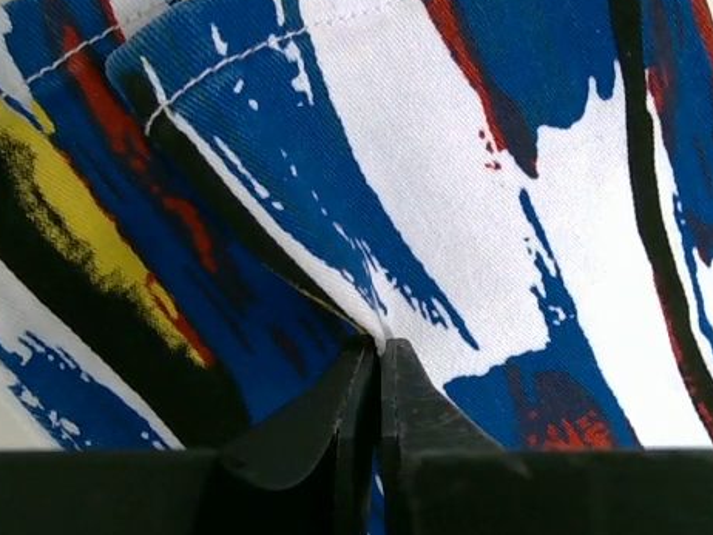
Query: camera to the spot at pixel (406, 77) distance pls
Reply in plain English.
Result: Around 15.0 centimeters.
Query: Work out how far the spot at pixel (184, 437) is from the spot at pixel (289, 449). Reply in plain English.
Result: Looks like 8.8 centimeters.
Query: what is distance between the spot at pixel (118, 486) and the spot at pixel (114, 10)
Reply in plain English.
Result: They're about 12.9 centimeters apart.
